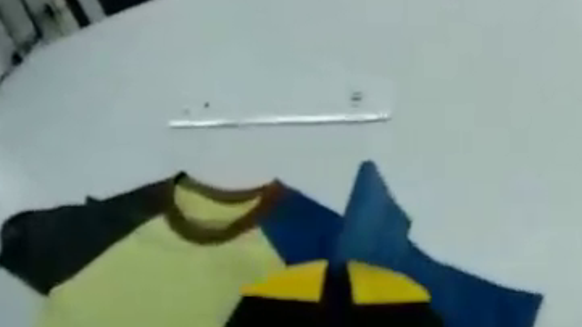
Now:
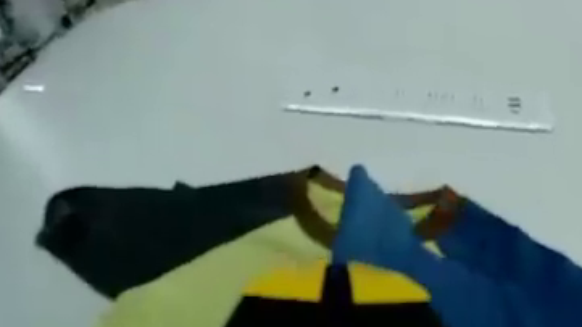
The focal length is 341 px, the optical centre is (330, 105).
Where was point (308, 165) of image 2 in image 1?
[177, 171]
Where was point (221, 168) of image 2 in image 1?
[120, 182]
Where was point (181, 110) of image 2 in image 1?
[96, 136]
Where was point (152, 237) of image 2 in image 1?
[71, 244]
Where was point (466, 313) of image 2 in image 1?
hidden
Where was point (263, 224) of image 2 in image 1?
[140, 224]
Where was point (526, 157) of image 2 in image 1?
[361, 148]
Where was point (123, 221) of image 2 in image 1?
[52, 234]
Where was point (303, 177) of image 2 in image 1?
[172, 182]
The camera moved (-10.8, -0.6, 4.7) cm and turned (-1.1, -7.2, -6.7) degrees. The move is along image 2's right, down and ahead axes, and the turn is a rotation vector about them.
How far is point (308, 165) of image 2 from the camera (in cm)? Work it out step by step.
Match in image 1: (177, 171)
Lens distortion: too large to triangulate
Depth ~ 31.8 cm
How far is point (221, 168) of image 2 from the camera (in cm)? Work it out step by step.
Match in image 1: (120, 182)
Lens distortion: too large to triangulate
Depth ~ 34.1 cm
